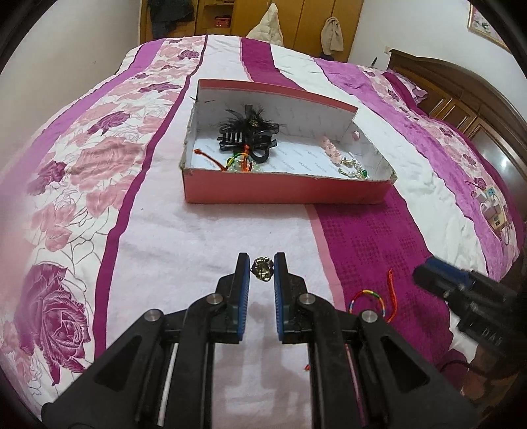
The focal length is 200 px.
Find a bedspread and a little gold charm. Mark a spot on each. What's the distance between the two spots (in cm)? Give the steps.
Bedspread: pixel (184, 244), depth ≈ 17.3 cm
Little gold charm: pixel (261, 269), depth ≈ 11.8 cm
Offset across the image ≈ 6.9 cm
Depth offset = 17.3 - 11.8 = 5.5 cm
Distance = √(offset across the image² + depth offset²) = √(6.9² + 5.5²) = 8.8 cm
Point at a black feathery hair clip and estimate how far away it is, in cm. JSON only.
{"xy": [249, 133], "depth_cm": 25.5}
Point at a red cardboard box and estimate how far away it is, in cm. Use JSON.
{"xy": [283, 193], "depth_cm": 21.0}
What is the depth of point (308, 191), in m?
0.21
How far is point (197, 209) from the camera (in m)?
0.20
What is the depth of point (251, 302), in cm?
15.0
